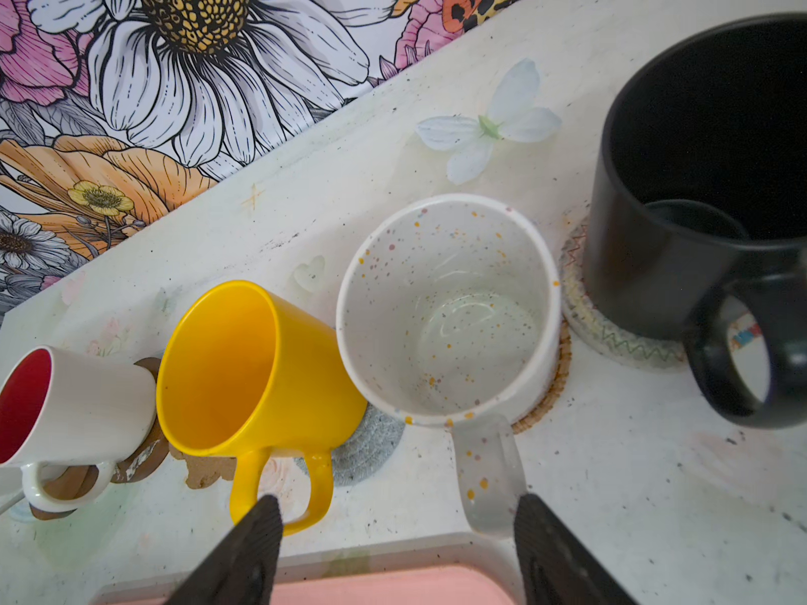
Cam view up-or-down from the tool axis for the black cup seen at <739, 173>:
up
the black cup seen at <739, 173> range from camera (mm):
155
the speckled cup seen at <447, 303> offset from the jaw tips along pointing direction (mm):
143
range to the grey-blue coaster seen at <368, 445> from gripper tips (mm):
137
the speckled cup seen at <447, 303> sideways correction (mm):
35 to the right
